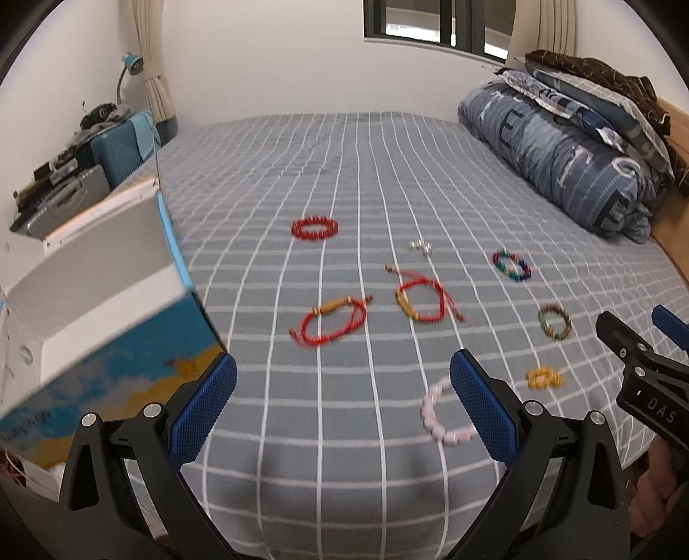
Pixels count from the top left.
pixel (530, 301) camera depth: 301 mm
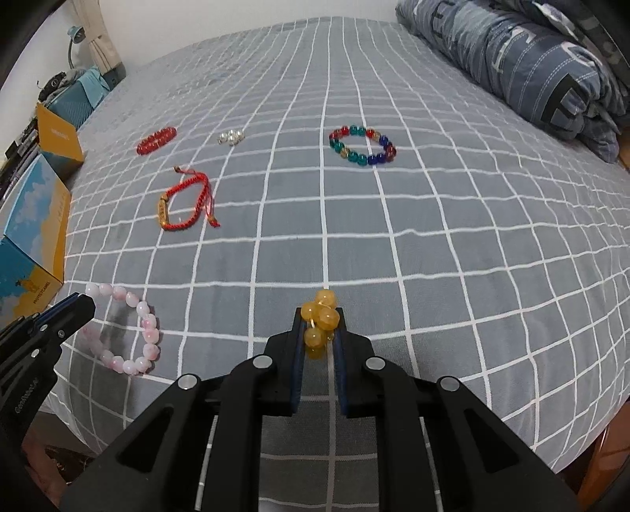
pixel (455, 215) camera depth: 178 mm
